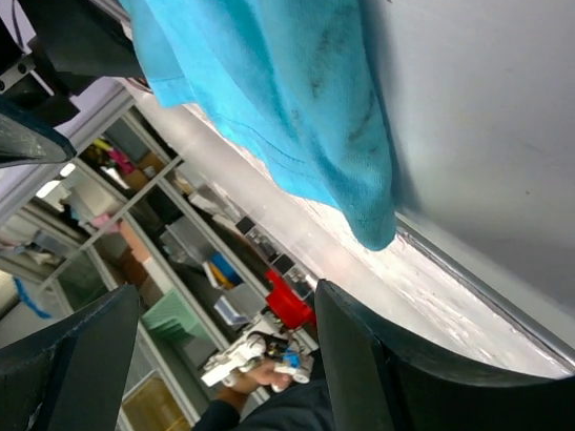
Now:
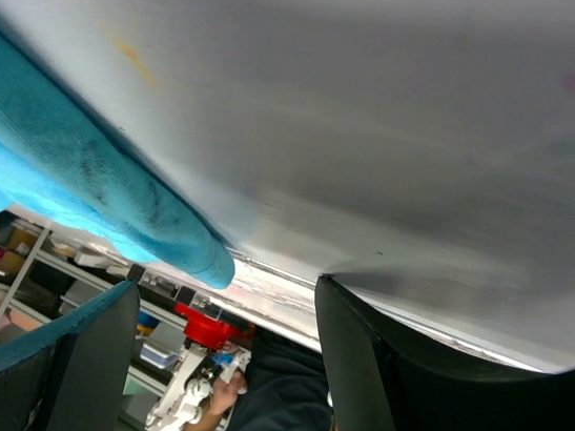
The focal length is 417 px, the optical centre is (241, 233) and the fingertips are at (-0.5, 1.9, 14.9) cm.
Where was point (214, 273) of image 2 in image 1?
[377, 229]
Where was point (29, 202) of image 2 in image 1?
[205, 100]
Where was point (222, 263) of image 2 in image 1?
[386, 223]
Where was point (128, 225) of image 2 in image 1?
[314, 139]
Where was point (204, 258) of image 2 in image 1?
[375, 206]
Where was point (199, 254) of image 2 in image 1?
[372, 200]
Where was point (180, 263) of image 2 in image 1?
[348, 203]
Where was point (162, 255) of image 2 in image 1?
[334, 187]
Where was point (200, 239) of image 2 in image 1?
[383, 182]
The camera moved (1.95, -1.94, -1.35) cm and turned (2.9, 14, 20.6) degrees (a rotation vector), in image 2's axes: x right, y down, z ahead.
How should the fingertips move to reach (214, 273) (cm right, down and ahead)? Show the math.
Same point in image 1: (377, 229)
Lens distortion: small
With the camera's turn undone = (377, 229) rotated by (-2.9, -14, -20.6) degrees = (267, 222)
Disparity in x = 267 - 214 = 53 px
Pixels from centre = 267 - 241 = 26 px
Depth = (focal length · move right - pixels from centre · move ahead) / disparity = (417 · 1.95 - 26 · (-1.35)) / 53 = (813.15 - (-35.1)) / 53 = 848.25 / 53 = 16.0 cm
Right of the camera = (x - centre x) · depth / focal length = (214 - 241) · 16.0 / 417 = -1.0 cm
Down from the camera = (y - centre y) · depth / focal length = (273 - 233) · 16.0 / 417 = 1.5 cm
From the fingertips = (right, down, depth) - fingertips = (-1.0, 1.5, 16.0) - (-0.5, 1.9, 14.9) = (-0.5, -0.4, 1.1) cm
Between the fingers? maybe
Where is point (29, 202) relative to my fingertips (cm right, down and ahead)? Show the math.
Same point in image 1: (205, 100)
Lens distortion: small
With the camera's turn undone = (205, 100) rotated by (-2.9, -14, -20.6) degrees = (57, 156)
Disparity in y = 156 - 202 = -46 px
Pixels from centre = 156 - 233 = -77 px
Depth = (focal length · move down - pixels from centre · move ahead) / disparity = (417 · (-1.94) - (-77) · (-1.35)) / (-46) = (-808.98 - 103.95) / (-46) = -912.93 / (-46) = 19.8 cm
Right of the camera = (x - centre x) · depth / focal length = (29 - 241) · 19.8 / 417 = -10.1 cm
Down from the camera = (y - centre y) · depth / focal length = (202 - 233) · 19.8 / 417 = -1.5 cm
From the fingertips = (right, down, depth) - fingertips = (-10.1, -1.5, 19.8) - (-0.5, 1.9, 14.9) = (-9.6, -3.4, 4.9) cm
Between the fingers? no
